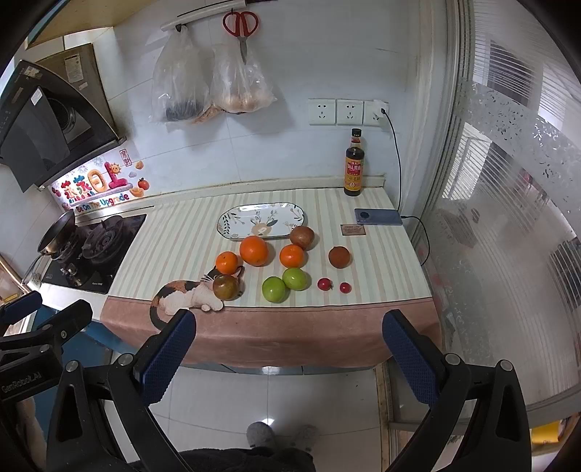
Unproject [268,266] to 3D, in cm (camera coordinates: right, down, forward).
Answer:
(-5.7, 5.4, 61.3)

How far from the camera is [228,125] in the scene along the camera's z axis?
2.149ft

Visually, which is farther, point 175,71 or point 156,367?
point 175,71

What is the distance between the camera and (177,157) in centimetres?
73.1

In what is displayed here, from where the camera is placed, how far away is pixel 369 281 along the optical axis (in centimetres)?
55.3

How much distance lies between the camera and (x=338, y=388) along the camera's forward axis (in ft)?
3.327

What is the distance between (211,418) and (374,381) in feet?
3.055

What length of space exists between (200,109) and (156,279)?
21.09 inches

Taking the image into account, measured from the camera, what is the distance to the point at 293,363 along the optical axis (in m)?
0.573

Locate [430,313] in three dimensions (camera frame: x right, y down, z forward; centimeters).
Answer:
(35.7, 17.1, 47.0)

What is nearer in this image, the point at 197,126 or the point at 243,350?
the point at 243,350

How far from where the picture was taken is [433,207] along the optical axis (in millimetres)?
649

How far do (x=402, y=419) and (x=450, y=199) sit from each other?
96.4 cm

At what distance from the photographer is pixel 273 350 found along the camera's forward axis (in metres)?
0.507

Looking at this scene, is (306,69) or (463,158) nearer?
(463,158)

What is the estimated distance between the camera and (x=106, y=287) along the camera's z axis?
590 millimetres

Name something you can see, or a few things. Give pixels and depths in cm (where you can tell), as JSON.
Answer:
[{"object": "charging phone", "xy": [378, 216], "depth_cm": 70.2}, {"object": "frosted glass door", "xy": [508, 217]}, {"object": "empty oval floral plate", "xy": [261, 220], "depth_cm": 72.7}, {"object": "soy sauce bottle", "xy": [354, 167], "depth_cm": 70.2}]

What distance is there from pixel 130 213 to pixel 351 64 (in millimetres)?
1091
